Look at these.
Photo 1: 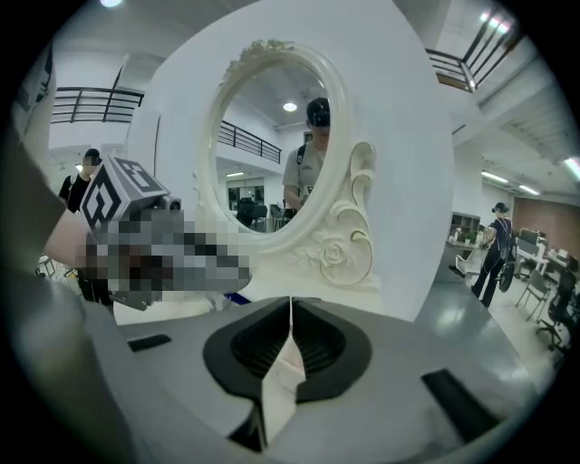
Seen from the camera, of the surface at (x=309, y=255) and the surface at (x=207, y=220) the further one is the surface at (x=207, y=220).
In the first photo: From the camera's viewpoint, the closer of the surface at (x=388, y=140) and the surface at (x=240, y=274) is the surface at (x=240, y=274).
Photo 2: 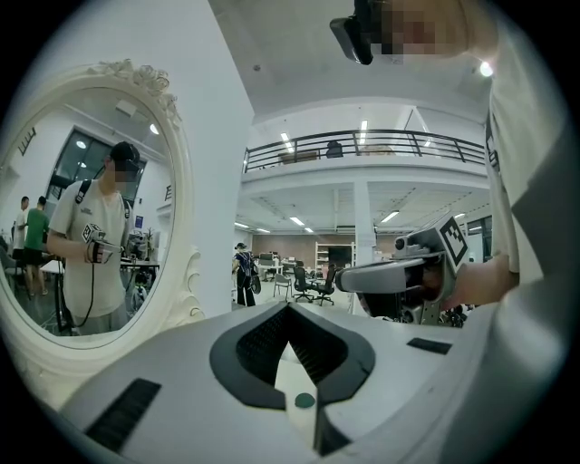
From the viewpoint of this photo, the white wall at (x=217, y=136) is 42.9 cm away.
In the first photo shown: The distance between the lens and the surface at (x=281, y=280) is 35.4 cm.
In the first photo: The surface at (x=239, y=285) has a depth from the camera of 12.9 cm.
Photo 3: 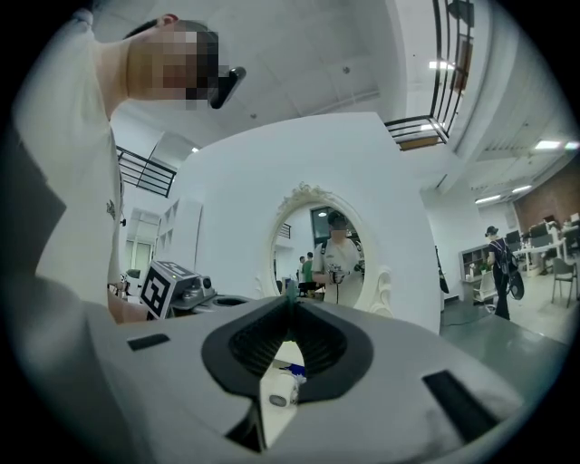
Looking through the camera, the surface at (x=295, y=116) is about 352.2 cm away.
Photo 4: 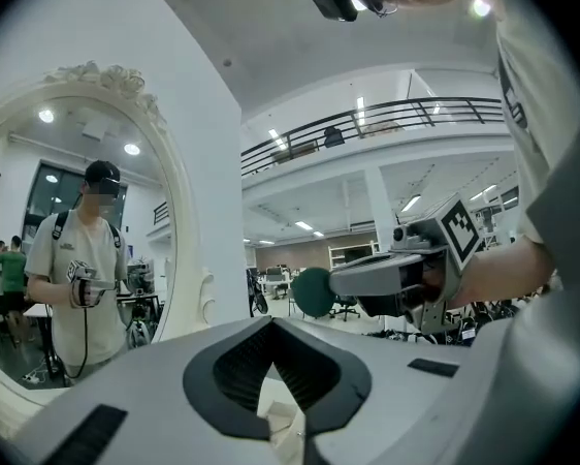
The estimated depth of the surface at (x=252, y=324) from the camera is 9.0 cm.
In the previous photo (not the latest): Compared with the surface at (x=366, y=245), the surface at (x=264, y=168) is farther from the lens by 44.3 cm.
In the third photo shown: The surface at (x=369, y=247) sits 46.2 cm from the camera.
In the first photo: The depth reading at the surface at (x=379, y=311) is 22.8 cm.
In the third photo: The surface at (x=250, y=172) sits 99.1 cm from the camera.
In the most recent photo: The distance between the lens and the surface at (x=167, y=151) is 26.7 cm.
